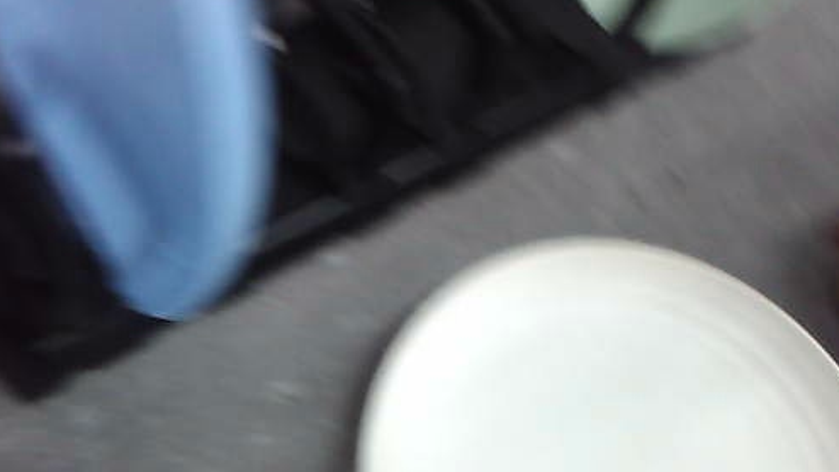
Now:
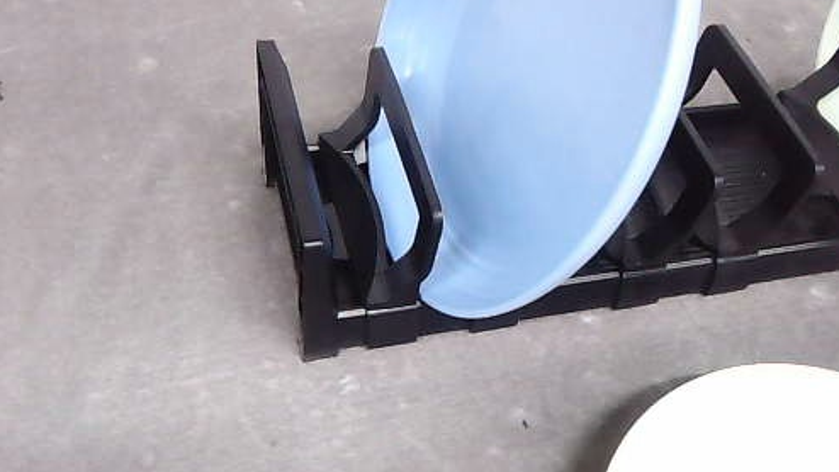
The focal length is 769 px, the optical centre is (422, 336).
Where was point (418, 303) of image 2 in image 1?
[122, 311]
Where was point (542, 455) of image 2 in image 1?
[313, 426]
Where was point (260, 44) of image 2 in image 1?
out of view
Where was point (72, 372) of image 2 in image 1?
out of view
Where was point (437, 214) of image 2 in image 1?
[88, 228]
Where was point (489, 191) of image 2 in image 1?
[160, 166]
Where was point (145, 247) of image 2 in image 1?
out of view
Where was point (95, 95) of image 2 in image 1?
out of view
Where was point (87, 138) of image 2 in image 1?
out of view
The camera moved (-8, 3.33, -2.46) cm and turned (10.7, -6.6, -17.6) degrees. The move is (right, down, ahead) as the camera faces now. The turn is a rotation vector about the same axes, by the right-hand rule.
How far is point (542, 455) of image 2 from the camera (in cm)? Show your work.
Match in image 1: (313, 426)
Lens distortion: small
Corrected for the turn = (313, 426) rotated by (-10.7, 6.6, 17.6) degrees = (354, 547)
Shift in x = 354 − 542 = -188 px
Pixels from centre = 354 − 422 = -68 px
Depth = (focal length × move right − pixels from centre × move ahead) ÷ shift = (769 × (-8) − (-68) × (-2.46)) ÷ (-188) = (-6152 − 167.28) ÷ (-188) = -6319.28 ÷ (-188) = 33.6 cm
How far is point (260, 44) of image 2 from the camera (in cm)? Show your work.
Match in image 1: out of view, so can't triangulate
Depth ≈ 34.4 cm
